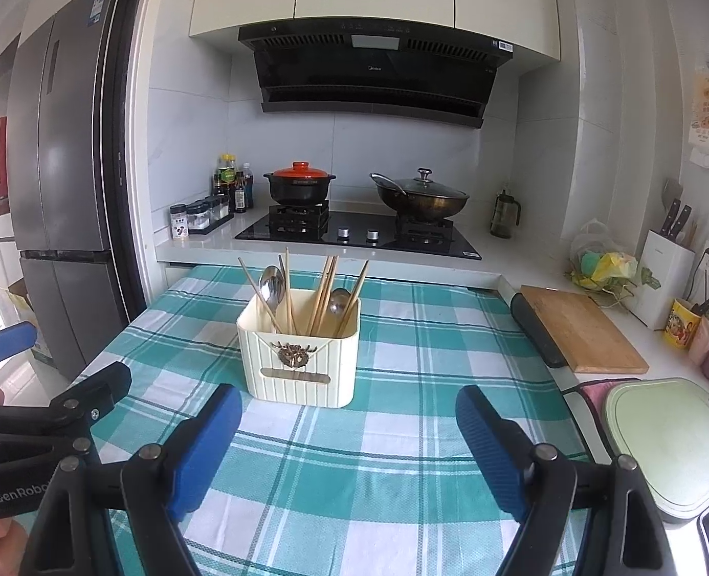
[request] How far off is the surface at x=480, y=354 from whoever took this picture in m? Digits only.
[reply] 0.568
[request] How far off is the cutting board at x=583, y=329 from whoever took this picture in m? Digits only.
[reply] 0.516
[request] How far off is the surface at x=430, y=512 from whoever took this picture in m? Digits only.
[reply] 0.285
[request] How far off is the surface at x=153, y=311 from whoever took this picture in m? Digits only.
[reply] 0.618
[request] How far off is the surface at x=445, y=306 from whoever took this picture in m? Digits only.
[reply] 0.735
